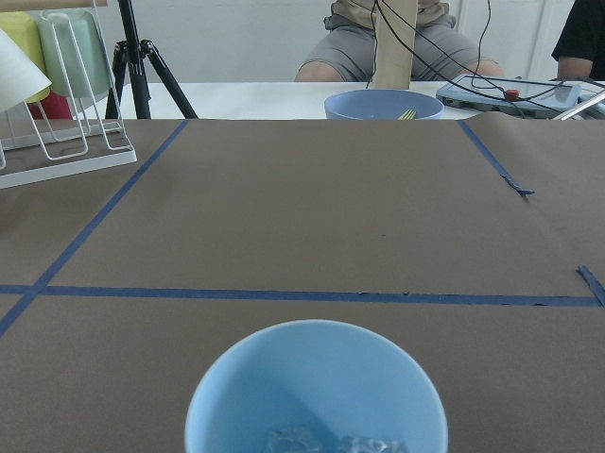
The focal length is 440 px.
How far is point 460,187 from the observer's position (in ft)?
1.485

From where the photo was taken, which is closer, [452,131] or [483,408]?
[483,408]

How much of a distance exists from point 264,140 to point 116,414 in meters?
0.415

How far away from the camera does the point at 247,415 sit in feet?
0.547

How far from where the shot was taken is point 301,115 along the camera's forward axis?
1003mm

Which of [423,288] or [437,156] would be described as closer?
[423,288]

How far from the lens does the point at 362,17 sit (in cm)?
145.6

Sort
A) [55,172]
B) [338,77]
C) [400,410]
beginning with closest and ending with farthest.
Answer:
[400,410] < [55,172] < [338,77]

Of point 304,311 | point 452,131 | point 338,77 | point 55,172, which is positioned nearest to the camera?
point 304,311

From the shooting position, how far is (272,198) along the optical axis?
0.440 metres

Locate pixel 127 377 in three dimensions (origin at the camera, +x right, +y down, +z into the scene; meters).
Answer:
(-0.101, 0.085, 0.253)

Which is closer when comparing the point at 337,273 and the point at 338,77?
the point at 337,273

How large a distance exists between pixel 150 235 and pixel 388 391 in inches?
11.11

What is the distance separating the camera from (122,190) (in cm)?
45.9

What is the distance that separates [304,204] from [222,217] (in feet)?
0.262

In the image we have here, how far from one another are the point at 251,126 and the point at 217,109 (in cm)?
47.0

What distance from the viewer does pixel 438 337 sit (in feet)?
0.901

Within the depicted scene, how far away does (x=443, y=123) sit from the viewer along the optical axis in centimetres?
62.6

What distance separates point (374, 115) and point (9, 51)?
0.572 metres

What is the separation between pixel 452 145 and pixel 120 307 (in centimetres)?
42.9

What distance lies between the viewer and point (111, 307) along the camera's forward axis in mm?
304

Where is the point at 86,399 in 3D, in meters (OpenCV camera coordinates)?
(-0.118, 0.093, 0.240)

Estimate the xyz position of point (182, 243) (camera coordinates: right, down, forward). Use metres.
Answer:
(-0.101, 0.013, 0.371)
